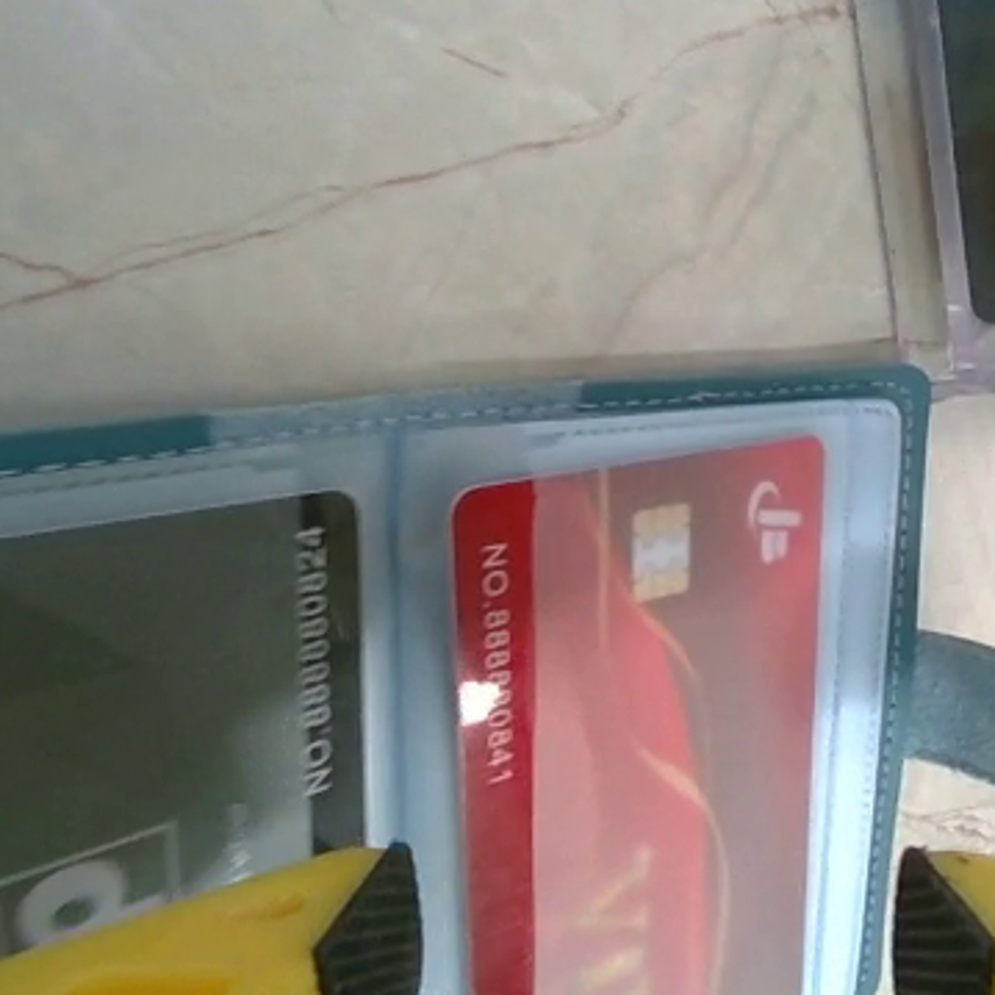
**Question:** After a horizontal flip of the picture, would the dark card at (x=59, y=716) sit further to the left or right than the red card at (x=666, y=774)?
**Answer:** Right.

**Question:** If the dark card at (x=59, y=716) and the red card at (x=666, y=774) swapped places, on which side of the dark card at (x=59, y=716) would the red card at (x=666, y=774) then be in the image, right or left?
**Answer:** Left.

**Question:** Suppose a radar at the camera lens pinged once. Would the echo off the red card at (x=666, y=774) arrive before the echo off the dark card at (x=59, y=716)?
**Answer:** No.

**Question:** After spinning the image half a turn, is the opened card holder at (x=907, y=633) on the right-hand side?
**Answer:** No.

